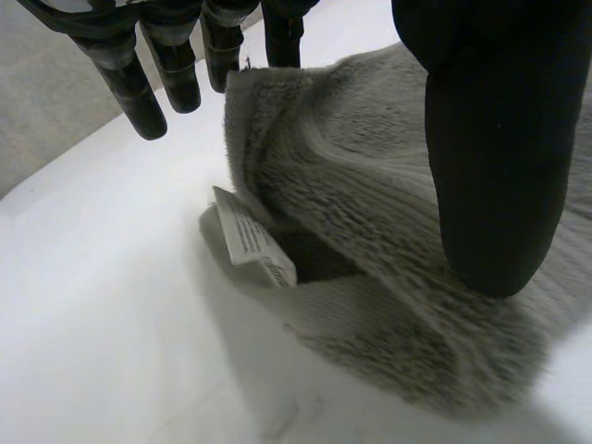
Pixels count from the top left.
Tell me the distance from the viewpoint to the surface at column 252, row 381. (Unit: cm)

Approx. 14.4 centimetres.

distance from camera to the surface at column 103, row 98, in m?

Approx. 0.553 metres.

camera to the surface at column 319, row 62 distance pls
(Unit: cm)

Approx. 35.7 centimetres.

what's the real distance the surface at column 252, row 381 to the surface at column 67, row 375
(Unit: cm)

Approx. 12.2 centimetres.

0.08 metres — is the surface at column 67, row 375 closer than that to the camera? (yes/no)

No.

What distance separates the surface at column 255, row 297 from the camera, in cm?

Approx. 17.3 centimetres.

